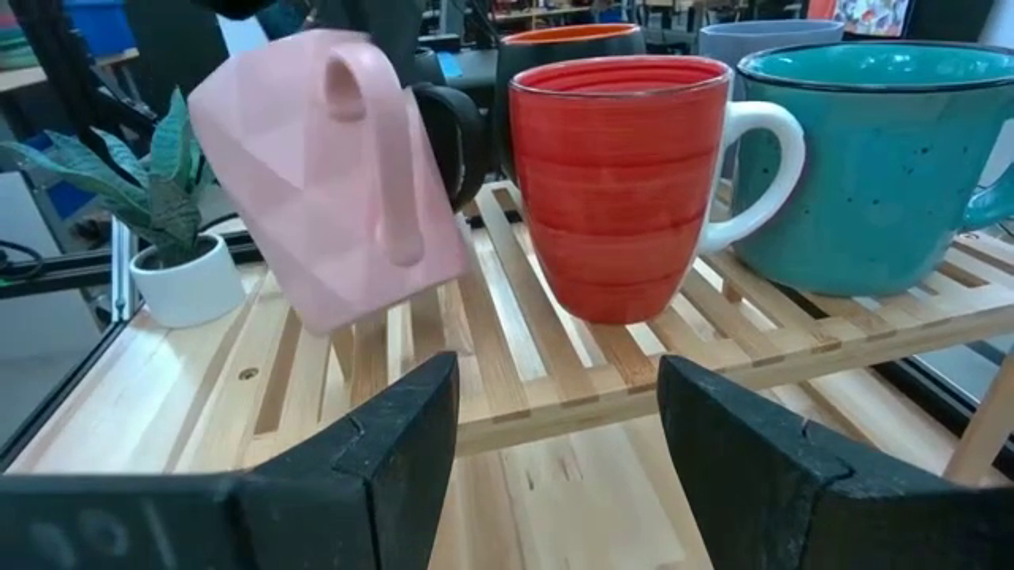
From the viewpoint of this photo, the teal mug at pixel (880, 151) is 8.1 inches away.
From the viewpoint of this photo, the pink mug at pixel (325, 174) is 7.0 inches away.
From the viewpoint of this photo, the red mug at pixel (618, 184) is 7.6 inches away.
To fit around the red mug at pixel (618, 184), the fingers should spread 4.7 inches.
